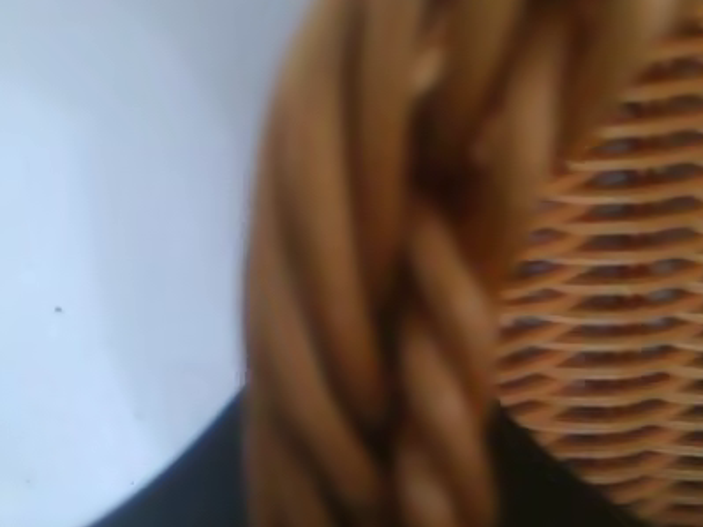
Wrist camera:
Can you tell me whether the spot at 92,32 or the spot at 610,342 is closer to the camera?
spot at 92,32
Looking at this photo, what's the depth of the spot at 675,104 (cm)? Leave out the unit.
15.4
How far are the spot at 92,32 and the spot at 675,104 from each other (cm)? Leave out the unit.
9.8
